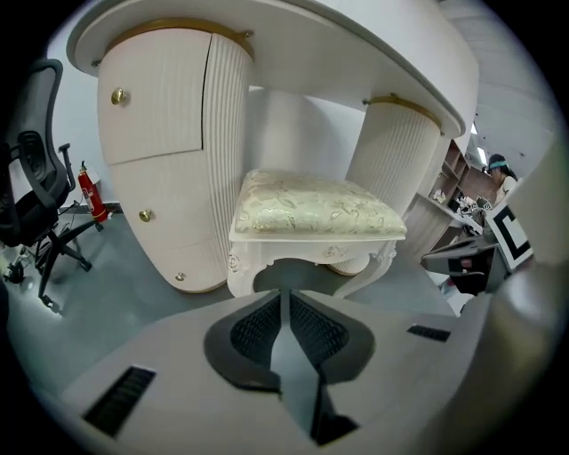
Operator: Looking at this photo, what's the depth of the stool at pixel column 316, row 213 (mm)?
Robot: 176 mm
Operator: Looking at this photo, what's the depth of the spot at column 216, row 177 (mm)?
Robot: 254 mm
Operator: Looking at this photo, what's the depth of the spot at column 377, row 246 (mm)?
Robot: 241 mm
Operator: Looking at this photo, what's the depth of the spot at column 267, row 259 (mm)?
Robot: 194 mm
Operator: Looking at this photo, what's the depth of the spot at column 336, row 233 (mm)?
Robot: 182 mm
Operator: Looking at this photo, what's the depth of the spot at column 199, row 158 (mm)?
Robot: 206 mm
Operator: For this photo, is the spot at column 246, row 195 or the spot at column 192, row 204 closer to the camera?
Robot: the spot at column 246, row 195
